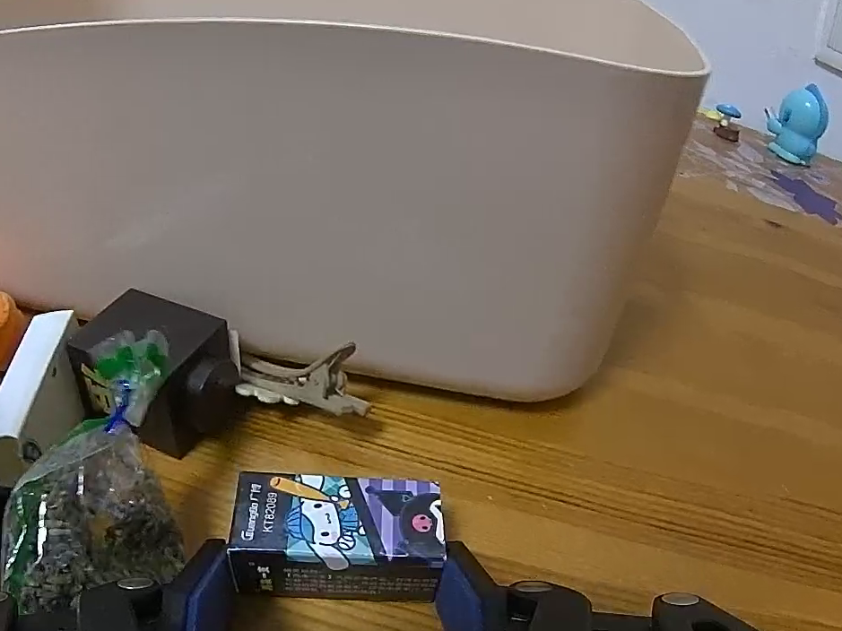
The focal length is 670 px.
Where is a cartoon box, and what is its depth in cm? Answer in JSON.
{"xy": [333, 536], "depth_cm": 13.6}
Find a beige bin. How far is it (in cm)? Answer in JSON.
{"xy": [418, 160], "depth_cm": 15.0}
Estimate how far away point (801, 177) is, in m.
0.416
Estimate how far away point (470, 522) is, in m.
0.182
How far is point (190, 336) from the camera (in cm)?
18.8
